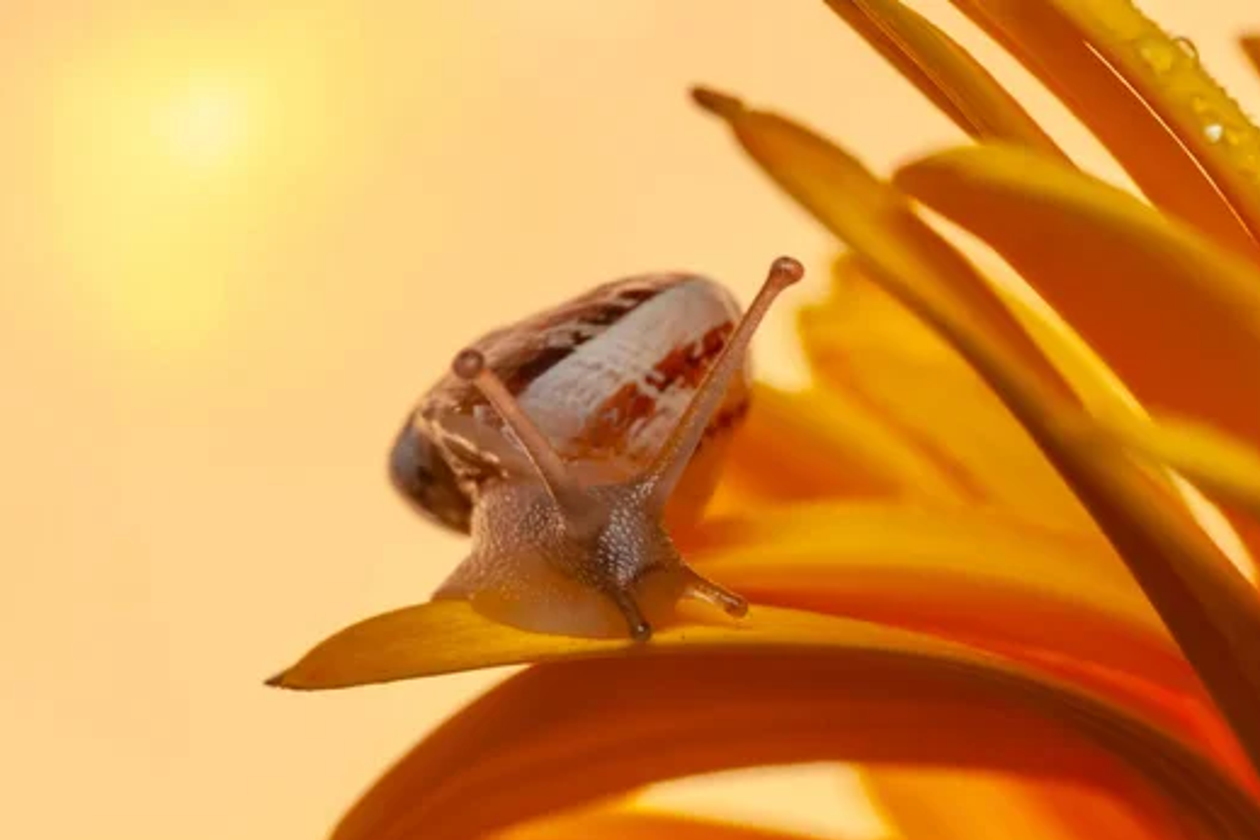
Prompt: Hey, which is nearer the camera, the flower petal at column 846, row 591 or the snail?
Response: the flower petal

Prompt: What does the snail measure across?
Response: 18 mm

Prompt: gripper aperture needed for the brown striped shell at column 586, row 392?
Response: 11 mm

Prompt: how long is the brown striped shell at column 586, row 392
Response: 17 mm

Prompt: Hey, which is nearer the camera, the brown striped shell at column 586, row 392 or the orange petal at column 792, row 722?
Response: the orange petal

